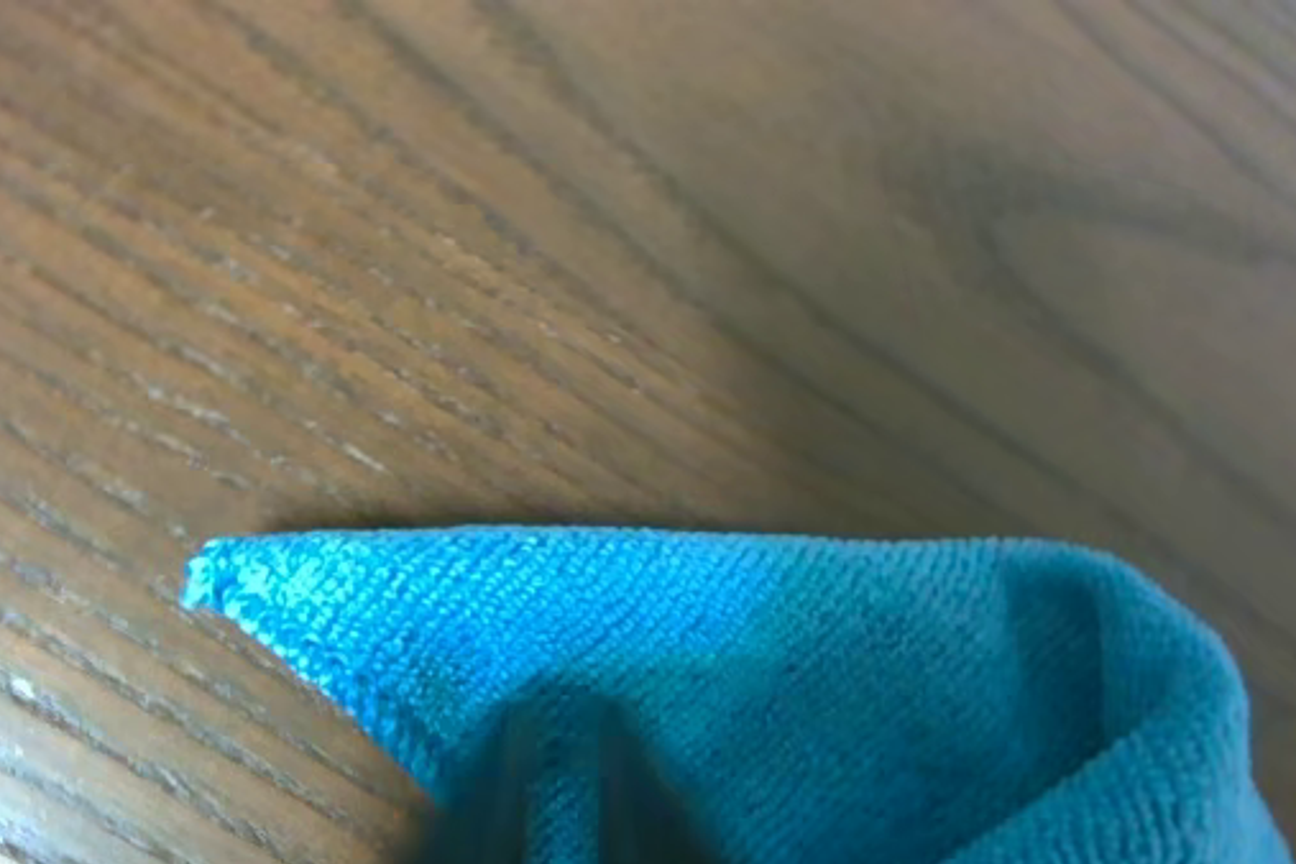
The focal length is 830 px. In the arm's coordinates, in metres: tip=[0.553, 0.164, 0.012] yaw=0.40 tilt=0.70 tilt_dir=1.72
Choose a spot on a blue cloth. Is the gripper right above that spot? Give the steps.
Blue cloth: at (947, 714)
Going straight down, the gripper lands at: (534, 753)
Offset right in the picture ≈ 0.054 m
Offset up in the picture ≈ 0.005 m
Picture right, in the arm's axes = (cos(yaw), sin(yaw)) = (cos(0.40), sin(0.40)) = (0.921, 0.389)
Picture up, in the arm's axes = (-sin(yaw), cos(yaw)) = (-0.389, 0.921)
Move = offset right * picture right + offset up * picture up = 0.054 * (0.921, 0.389) + 0.005 * (-0.389, 0.921) = (0.048, 0.026) m
Goal = tip + move = (0.553, 0.164) + (0.048, 0.026) = (0.601, 0.190) m
Length of the move = sqrt(0.048^2 + 0.026^2) = 0.055 m
Lined up (within 0.02 m)? 0.055 >= 0.02, so no
